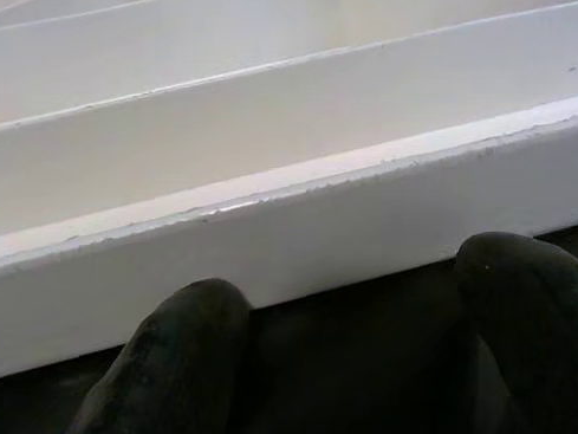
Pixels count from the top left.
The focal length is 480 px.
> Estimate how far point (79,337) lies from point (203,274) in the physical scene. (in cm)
2.9 cm.
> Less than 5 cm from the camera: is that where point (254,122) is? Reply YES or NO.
NO.
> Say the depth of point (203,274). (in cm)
9.5 cm.
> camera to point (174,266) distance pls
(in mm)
92 mm.
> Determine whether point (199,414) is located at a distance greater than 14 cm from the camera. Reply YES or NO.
NO.
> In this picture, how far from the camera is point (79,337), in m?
0.099 m.
